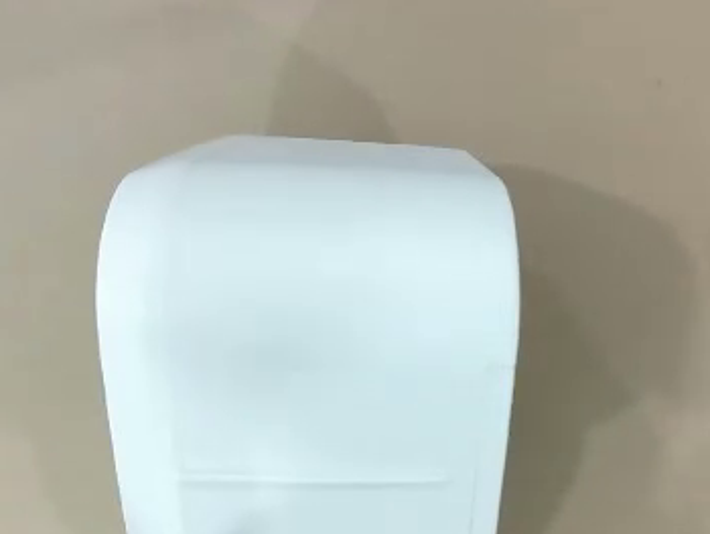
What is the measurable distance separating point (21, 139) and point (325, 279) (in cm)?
12.0

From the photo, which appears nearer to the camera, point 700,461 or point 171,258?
point 171,258

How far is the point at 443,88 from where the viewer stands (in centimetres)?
14.6

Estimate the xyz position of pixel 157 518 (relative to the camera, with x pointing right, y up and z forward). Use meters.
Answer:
(-0.024, -0.030, 0.083)

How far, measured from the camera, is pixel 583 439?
158mm

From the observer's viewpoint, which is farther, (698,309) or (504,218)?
(698,309)

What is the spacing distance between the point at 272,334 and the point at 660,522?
0.421 feet

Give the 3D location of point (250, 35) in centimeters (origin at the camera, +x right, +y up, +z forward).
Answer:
(-2.2, 4.9, 15.0)

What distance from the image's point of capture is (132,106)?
0.516 ft

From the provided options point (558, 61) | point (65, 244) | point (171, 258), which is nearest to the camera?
point (171, 258)

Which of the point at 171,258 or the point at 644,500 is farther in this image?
the point at 644,500

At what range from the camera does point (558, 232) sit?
14.9cm

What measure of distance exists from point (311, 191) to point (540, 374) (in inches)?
3.70

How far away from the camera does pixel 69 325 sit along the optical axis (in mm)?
172

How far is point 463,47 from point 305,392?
0.091m

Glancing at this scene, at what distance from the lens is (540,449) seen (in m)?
0.160

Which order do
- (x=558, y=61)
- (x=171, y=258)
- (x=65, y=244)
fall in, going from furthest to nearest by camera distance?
(x=65, y=244) > (x=558, y=61) > (x=171, y=258)

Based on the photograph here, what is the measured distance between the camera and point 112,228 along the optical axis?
0.079 m

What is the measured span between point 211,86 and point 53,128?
0.041m

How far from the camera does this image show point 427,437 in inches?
3.19

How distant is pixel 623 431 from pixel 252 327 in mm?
111

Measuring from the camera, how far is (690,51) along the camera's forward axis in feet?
0.448

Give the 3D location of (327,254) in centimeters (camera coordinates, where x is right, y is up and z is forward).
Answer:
(-0.3, 0.1, 7.8)
